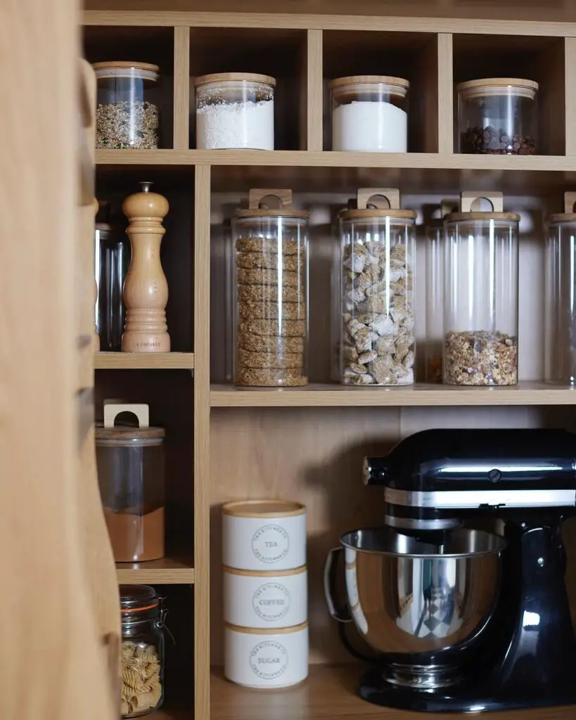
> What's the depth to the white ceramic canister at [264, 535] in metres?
The white ceramic canister at [264, 535] sits about 1.87 metres away.
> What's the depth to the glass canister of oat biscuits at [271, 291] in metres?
The glass canister of oat biscuits at [271, 291] sits about 1.83 metres away.
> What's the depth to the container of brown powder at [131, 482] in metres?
The container of brown powder at [131, 482] sits about 1.83 metres away.
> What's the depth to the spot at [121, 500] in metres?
The spot at [121, 500] sits about 1.82 metres away.
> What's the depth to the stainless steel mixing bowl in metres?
The stainless steel mixing bowl sits about 1.83 metres away.
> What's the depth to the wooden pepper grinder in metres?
The wooden pepper grinder sits about 1.79 metres away.
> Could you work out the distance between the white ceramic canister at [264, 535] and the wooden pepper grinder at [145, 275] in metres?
They're about 0.38 metres apart.
